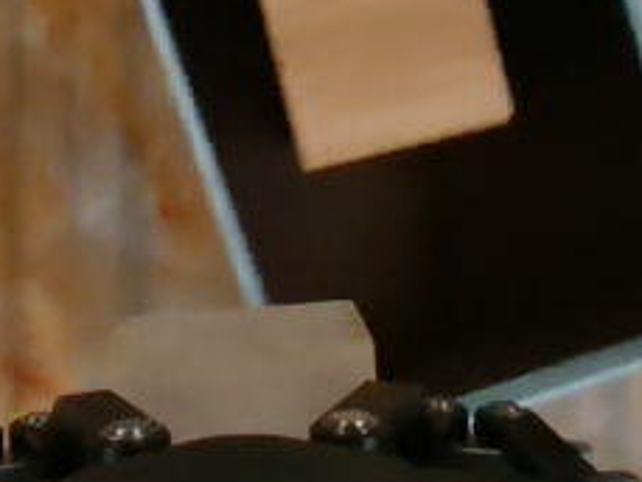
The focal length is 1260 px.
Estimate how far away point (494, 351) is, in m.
0.360
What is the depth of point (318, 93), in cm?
35.2
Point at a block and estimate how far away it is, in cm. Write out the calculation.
Location: (379, 21)
Edges: (279, 72), (489, 19)
Span in pixels = sqrt((489 - 279)^2 + (72 - 19)^2) = 217 px
Real span ≈ 6.0 cm
Depth = focal length * real span / span in pixels = 1260 * 6.0 / 217 = 34.8 cm
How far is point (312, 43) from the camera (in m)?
0.351
